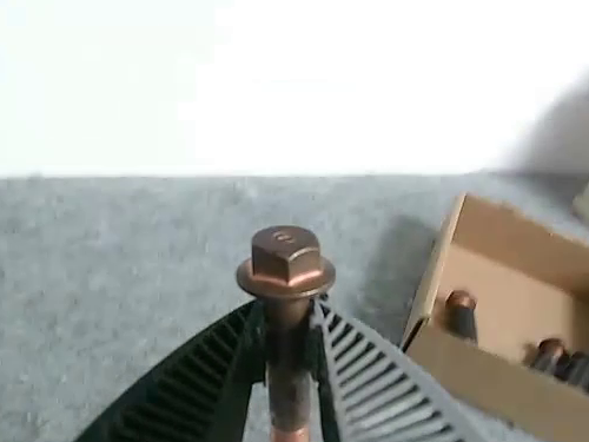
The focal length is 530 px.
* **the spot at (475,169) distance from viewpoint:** 55.2 cm.
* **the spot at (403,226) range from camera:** 46.3 cm.
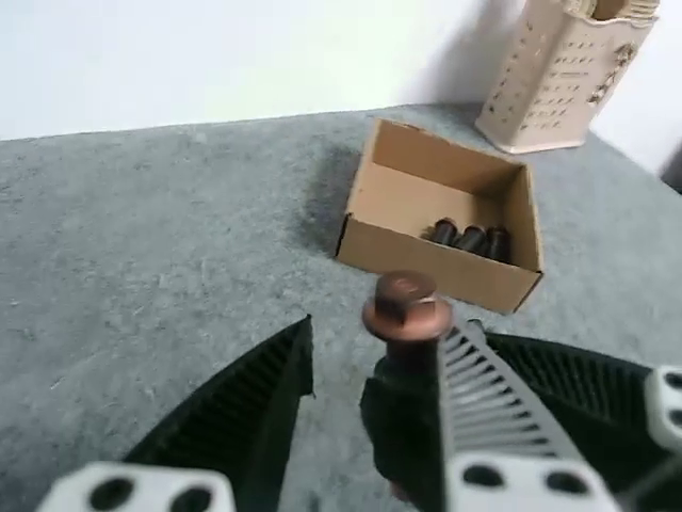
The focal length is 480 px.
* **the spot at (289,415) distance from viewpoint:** 11.1 cm.
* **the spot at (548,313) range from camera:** 35.9 cm.
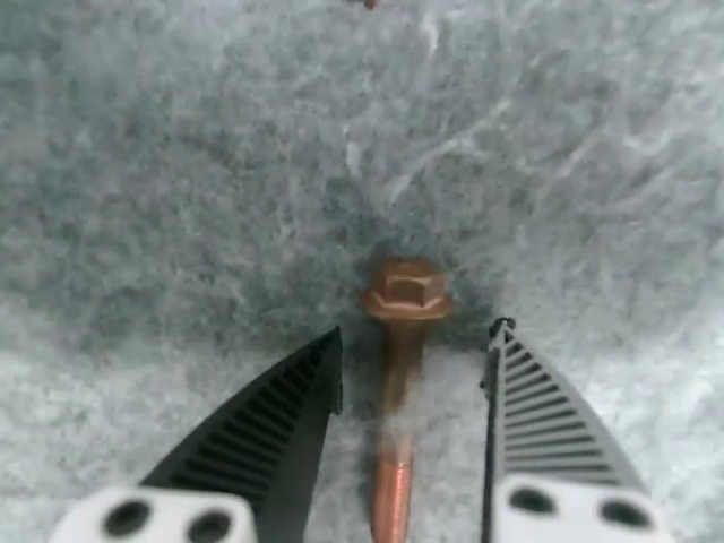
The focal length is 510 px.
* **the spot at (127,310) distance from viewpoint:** 11.5 cm.
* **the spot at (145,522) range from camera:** 7.3 cm.
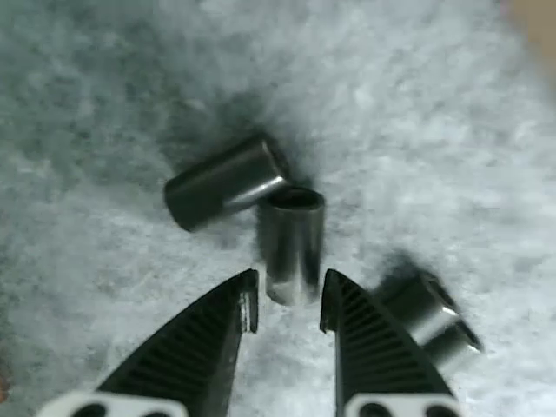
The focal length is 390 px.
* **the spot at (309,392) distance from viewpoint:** 15.7 cm.
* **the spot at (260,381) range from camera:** 15.5 cm.
